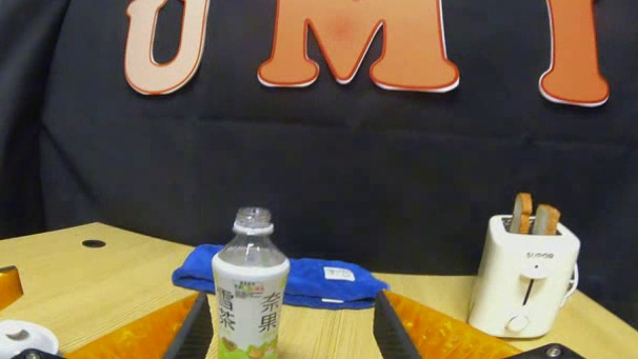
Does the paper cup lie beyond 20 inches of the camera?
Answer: Paper cup not found.
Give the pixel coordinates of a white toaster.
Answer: <521, 273>
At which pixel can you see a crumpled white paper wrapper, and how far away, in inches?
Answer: Not in this picture.
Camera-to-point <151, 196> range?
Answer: 26.5 inches.
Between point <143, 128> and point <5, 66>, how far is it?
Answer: 22.2 inches.
